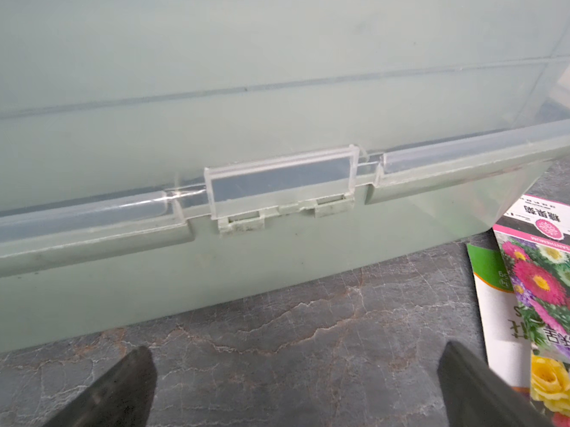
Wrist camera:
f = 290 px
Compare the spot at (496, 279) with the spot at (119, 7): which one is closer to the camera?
spot at (119, 7)
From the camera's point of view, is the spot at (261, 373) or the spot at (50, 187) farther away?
spot at (261, 373)
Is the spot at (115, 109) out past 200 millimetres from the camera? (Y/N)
N
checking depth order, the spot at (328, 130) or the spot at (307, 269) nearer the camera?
spot at (328, 130)
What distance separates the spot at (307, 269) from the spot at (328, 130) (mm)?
105
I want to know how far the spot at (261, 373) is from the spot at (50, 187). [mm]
152
